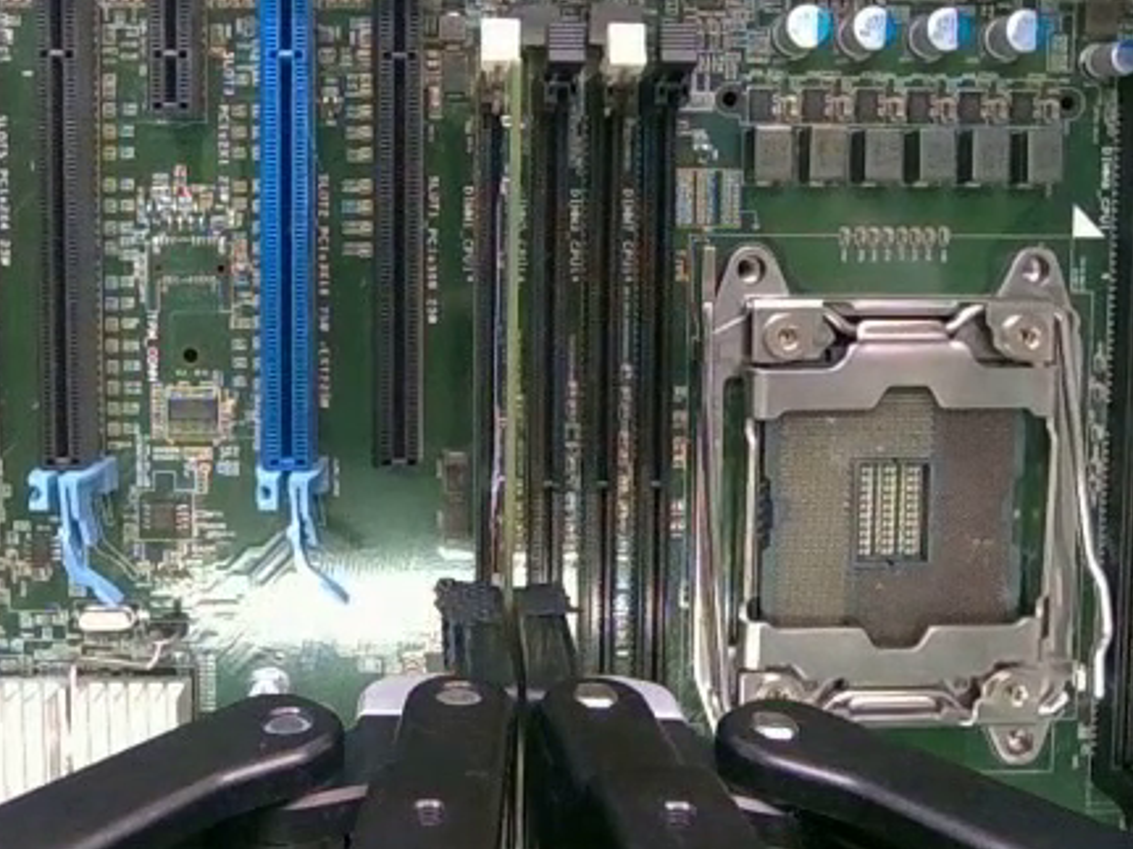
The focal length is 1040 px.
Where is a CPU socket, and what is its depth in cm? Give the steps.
Position in the image: (895, 529)
Edges: (898, 721), (906, 298)
Size in pixels = √((906 − 898)² + (721 − 298)²) = 423 px
True size ≈ 8.2 cm
Depth = focal length × true size / size in pixels = 1040 × 8.2 / 423 = 20.2 cm
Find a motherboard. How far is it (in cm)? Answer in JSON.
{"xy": [574, 164], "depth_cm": 19.6}
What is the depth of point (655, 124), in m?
0.194
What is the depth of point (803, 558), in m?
0.199
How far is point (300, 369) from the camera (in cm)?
19.1
